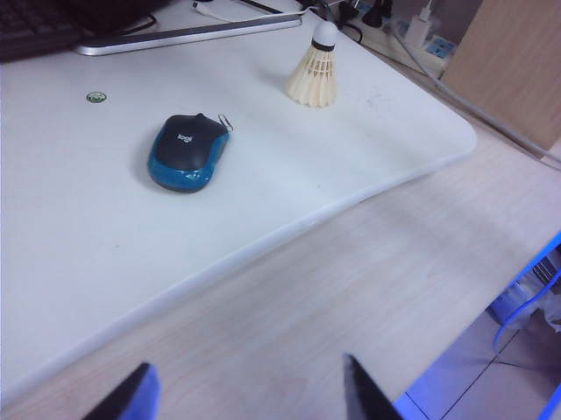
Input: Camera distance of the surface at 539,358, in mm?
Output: Approximately 1273 mm
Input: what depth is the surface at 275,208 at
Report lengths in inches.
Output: Approximately 13.9 in
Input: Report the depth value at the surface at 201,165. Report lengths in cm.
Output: Approximately 33.0 cm
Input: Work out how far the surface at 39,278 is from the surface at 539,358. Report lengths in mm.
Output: Approximately 1459 mm
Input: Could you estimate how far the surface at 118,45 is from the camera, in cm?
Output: Approximately 45.4 cm
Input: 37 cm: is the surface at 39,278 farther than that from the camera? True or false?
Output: False
